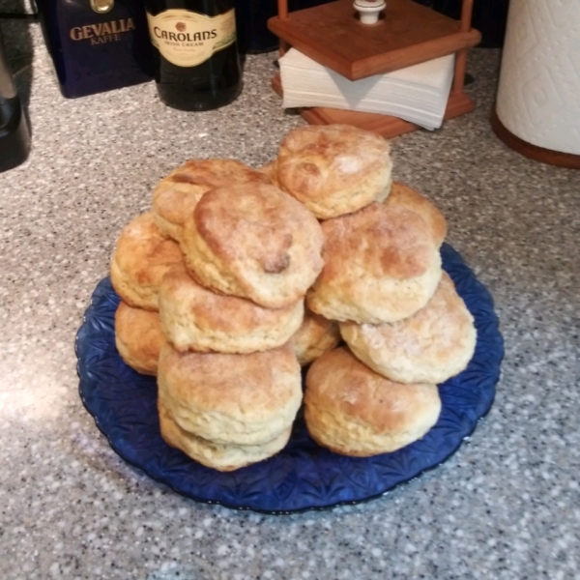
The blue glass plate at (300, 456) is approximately 223 mm in width.
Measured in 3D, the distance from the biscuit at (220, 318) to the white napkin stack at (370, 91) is 402 mm.
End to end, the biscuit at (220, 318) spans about 72 mm.
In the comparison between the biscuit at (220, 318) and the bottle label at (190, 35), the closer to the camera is the biscuit.
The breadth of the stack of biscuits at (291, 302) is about 188 mm.
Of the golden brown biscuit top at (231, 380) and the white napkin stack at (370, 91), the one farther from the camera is the white napkin stack.
